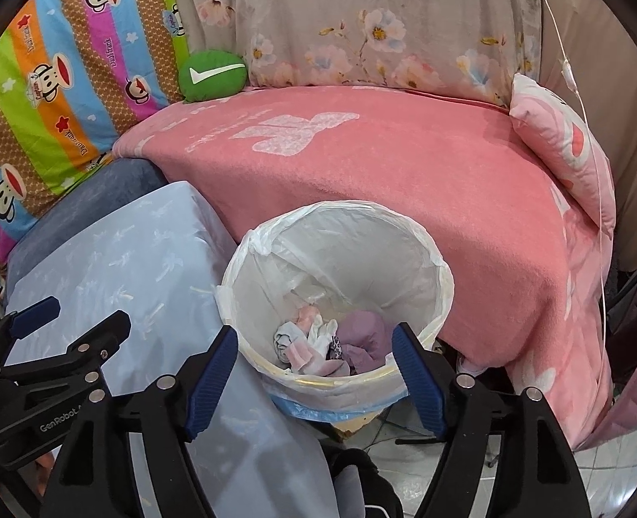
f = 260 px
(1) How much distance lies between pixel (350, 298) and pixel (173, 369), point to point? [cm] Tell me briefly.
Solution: A straight line from pixel (350, 298) to pixel (173, 369) would be 32.1cm long.
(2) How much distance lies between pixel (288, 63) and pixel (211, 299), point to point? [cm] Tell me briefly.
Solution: A straight line from pixel (288, 63) to pixel (211, 299) would be 109.1cm long.
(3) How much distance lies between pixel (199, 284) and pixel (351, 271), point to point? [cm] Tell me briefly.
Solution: A straight line from pixel (199, 284) to pixel (351, 271) would be 23.6cm long.
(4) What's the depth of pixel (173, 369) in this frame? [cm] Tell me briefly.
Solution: The camera is separated from pixel (173, 369) by 21.5cm.
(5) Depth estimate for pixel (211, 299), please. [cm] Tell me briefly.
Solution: Looking through the camera, pixel (211, 299) is about 27.5cm away.
